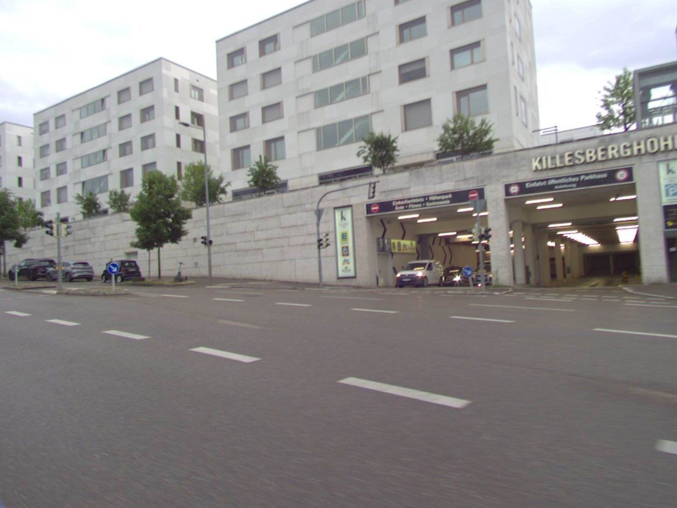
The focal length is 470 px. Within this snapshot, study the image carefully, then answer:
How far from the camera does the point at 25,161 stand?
67.2m

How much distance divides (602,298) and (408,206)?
13.8 m

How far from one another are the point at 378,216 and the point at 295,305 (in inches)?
702

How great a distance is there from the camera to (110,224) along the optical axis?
4376 cm

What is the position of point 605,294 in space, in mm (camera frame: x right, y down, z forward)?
(10005, 1469, 17610)

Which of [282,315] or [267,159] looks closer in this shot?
[282,315]

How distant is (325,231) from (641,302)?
2003 cm

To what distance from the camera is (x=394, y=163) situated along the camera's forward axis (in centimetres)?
3334

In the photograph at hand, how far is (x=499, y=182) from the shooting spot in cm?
2523

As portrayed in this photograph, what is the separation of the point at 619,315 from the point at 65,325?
12.1m

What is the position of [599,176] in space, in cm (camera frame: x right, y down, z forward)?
(1272, -365, 2275)

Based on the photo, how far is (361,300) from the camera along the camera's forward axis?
50.0 feet

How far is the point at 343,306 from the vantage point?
13289 millimetres

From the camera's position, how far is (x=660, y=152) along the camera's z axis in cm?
2147

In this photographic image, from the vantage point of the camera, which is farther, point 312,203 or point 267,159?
point 267,159

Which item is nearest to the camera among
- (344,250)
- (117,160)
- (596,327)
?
(596,327)

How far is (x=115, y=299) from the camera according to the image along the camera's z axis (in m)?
15.9

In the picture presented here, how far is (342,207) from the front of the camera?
101ft

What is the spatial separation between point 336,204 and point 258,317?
67.3 feet

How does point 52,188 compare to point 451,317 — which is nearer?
point 451,317

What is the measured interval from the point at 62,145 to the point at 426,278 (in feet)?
170

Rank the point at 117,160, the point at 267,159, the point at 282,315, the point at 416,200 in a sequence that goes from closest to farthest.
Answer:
the point at 282,315, the point at 416,200, the point at 267,159, the point at 117,160

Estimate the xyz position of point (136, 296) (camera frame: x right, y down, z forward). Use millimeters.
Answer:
(-7563, 1561, 17481)
